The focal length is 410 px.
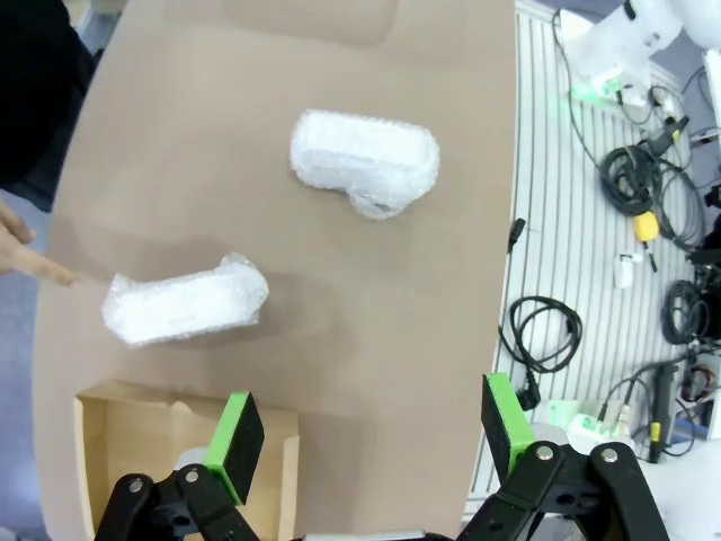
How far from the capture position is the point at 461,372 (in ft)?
1.615

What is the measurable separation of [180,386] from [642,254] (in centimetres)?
85.7

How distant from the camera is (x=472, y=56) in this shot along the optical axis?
1.704 ft

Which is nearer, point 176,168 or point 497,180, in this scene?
point 176,168

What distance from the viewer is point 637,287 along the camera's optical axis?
0.706m

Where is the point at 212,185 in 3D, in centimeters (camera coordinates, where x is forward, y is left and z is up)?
(45.4, 17.9, 10.9)

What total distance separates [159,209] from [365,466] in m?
0.399

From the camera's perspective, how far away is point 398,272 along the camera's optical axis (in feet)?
1.595

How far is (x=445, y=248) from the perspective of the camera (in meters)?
0.497

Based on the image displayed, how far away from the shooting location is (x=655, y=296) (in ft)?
2.344

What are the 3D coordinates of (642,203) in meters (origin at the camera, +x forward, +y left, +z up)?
(0.675, -0.555, 0.147)

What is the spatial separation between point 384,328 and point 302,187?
192 mm

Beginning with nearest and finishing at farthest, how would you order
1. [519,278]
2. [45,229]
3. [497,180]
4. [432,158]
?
[432,158], [497,180], [519,278], [45,229]

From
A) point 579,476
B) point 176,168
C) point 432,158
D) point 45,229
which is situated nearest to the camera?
point 579,476

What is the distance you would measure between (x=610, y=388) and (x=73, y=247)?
0.919 m

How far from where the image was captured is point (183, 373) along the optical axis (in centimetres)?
43.9

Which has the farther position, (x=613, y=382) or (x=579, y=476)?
(x=613, y=382)

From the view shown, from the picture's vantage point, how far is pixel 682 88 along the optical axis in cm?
79.9

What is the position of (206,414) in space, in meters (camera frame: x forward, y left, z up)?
(0.373, 0.157, -0.137)

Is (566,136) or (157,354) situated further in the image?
(566,136)

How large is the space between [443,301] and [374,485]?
24.6cm

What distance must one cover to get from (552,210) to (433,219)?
0.314m

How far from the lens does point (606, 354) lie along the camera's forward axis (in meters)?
0.684
